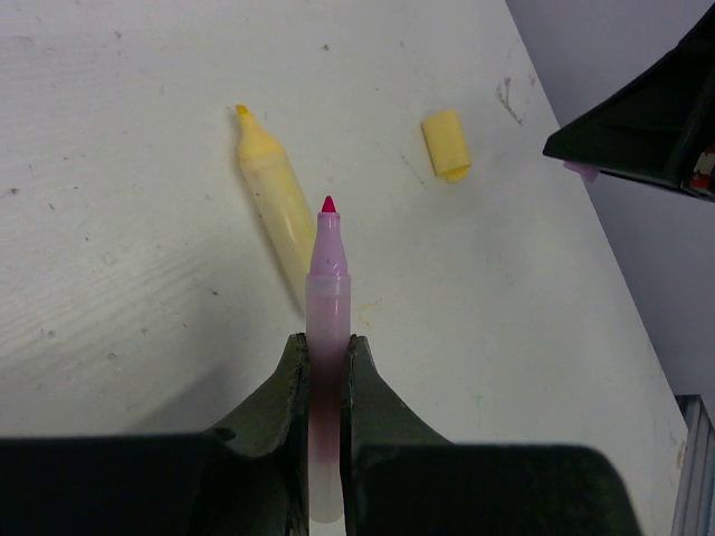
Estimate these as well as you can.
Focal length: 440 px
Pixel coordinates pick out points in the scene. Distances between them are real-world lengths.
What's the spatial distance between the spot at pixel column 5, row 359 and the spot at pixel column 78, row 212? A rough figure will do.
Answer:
around 5 cm
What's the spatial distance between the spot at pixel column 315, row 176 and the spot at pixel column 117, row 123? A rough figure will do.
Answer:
around 9 cm
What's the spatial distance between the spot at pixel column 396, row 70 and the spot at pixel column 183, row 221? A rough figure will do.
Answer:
around 19 cm
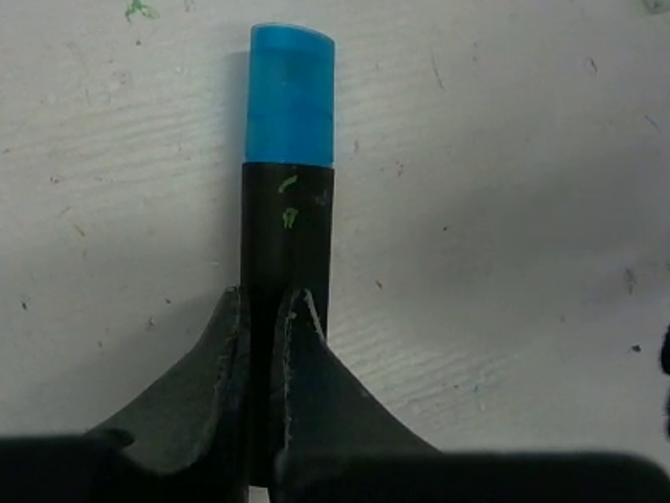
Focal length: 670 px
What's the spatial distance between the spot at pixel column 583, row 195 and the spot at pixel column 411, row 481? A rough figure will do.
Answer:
around 18 cm
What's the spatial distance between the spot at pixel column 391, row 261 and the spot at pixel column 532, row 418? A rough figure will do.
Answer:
around 6 cm
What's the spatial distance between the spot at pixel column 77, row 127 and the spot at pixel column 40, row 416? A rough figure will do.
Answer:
around 7 cm
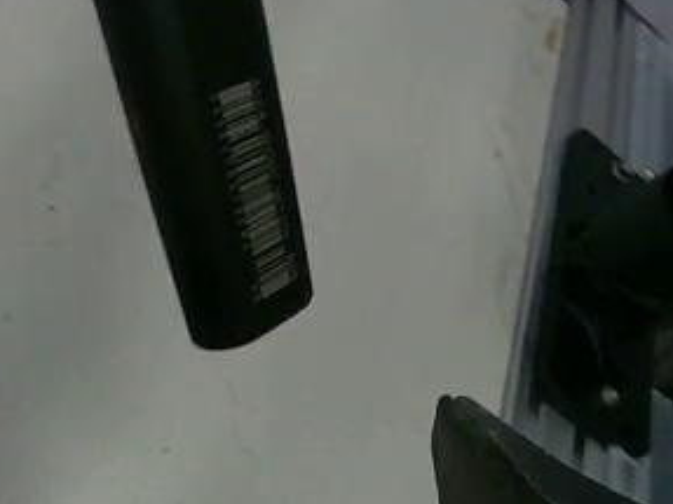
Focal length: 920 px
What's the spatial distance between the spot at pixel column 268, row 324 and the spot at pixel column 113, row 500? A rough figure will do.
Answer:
around 16 cm
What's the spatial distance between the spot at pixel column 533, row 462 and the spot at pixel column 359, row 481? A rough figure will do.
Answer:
around 24 cm
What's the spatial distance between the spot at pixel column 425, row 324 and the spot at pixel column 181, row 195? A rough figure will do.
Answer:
around 29 cm
